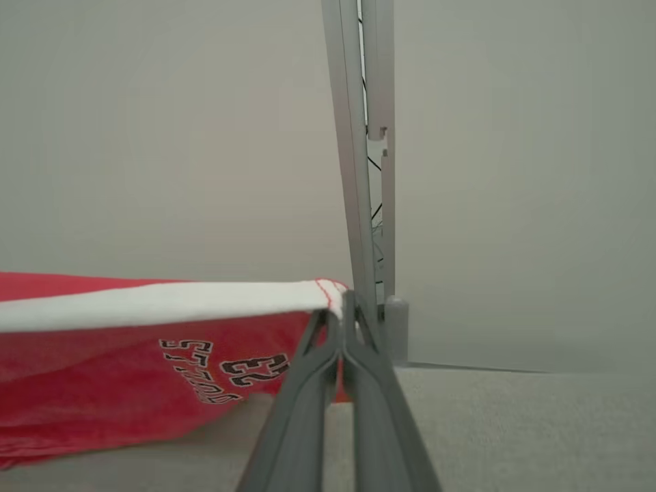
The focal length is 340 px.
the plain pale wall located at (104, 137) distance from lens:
514 mm
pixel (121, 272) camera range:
653 mm
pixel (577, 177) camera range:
394 mm
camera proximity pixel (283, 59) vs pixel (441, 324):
Pixel (283, 59)
